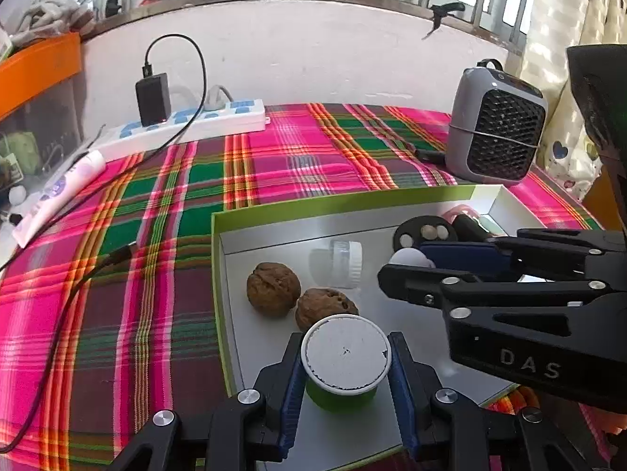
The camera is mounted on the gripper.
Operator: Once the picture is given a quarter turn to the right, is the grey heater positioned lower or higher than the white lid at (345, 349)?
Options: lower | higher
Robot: lower
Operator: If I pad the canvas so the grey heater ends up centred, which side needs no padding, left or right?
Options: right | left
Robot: left
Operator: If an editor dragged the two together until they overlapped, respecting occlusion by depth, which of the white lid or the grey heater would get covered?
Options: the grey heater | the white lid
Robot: the grey heater
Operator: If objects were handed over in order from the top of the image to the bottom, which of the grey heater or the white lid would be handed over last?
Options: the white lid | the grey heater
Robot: the white lid
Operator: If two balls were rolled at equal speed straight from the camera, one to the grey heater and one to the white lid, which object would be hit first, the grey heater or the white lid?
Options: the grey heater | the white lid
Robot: the white lid
